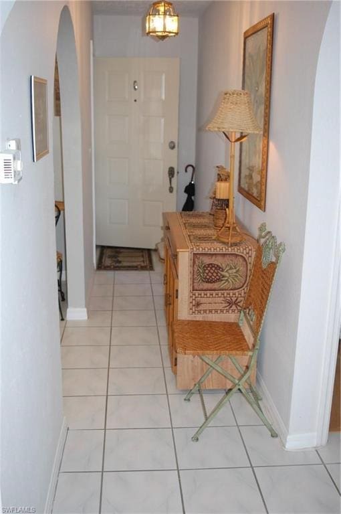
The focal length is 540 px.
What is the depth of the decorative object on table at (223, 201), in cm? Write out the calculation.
Opposite edges: (216, 165), (213, 212)
Actual size ≈ 29.8 cm
Apparent size = √((216 - 213)² + (212 - 165)²) = 47 px
Distance from the camera = focal length · actual size / apparent size = 540 · 29.8 / 47 = 342.4 cm
